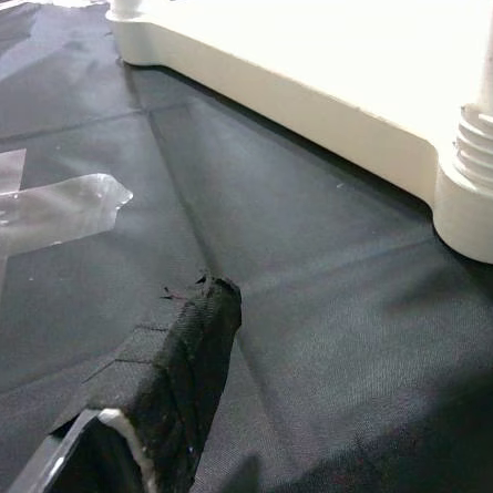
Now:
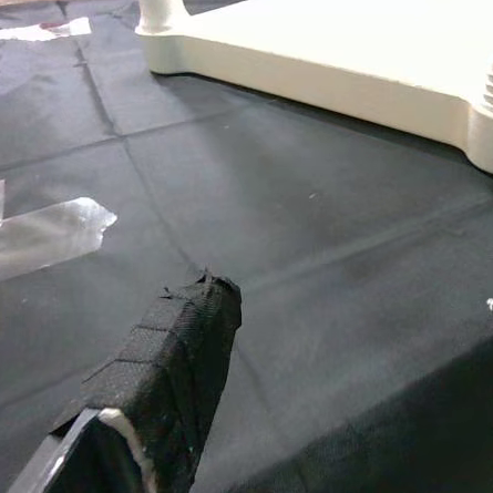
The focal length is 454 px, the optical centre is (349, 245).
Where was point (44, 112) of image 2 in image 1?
[72, 81]
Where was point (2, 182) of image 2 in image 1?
[23, 151]
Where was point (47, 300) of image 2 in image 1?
[55, 280]
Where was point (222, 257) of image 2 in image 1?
[236, 246]
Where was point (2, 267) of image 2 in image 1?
[15, 241]
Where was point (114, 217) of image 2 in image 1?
[130, 195]
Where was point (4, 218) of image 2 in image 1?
[21, 190]
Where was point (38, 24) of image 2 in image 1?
out of view
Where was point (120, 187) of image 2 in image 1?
[139, 164]
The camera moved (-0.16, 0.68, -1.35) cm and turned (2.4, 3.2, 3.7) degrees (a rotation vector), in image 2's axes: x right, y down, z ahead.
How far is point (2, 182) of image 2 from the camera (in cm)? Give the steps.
Same point in image 1: (23, 151)
Lens distortion: small
With the camera's turn undone = (23, 151) rotated by (-2.4, -3.2, -3.7) degrees = (-20, 190)
Disparity in x = -20 - 2 = -22 px
Pixels from centre = -20 - 349 = -369 px
Depth = (focal length · move right - pixels from centre · move ahead) / disparity = (454 · (-0.16) - (-369) · (-1.35)) / (-22) = (-72.64 - 498.15) / (-22) = -570.79 / (-22) = 25.9 cm
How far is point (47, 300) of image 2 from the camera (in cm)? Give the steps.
Same point in image 1: (55, 280)
Lens distortion: small
With the camera's turn undone = (55, 280) rotated by (-2.4, -3.2, -3.7) degrees = (20, 322)
Disparity in x = 20 - 47 = -27 px
Pixels from centre = 20 - 349 = -329 px
Depth = (focal length · move right - pixels from centre · move ahead) / disparity = (454 · (-0.16) - (-329) · (-1.35)) / (-27) = (-72.64 - 444.15) / (-27) = -516.79 / (-27) = 19.1 cm
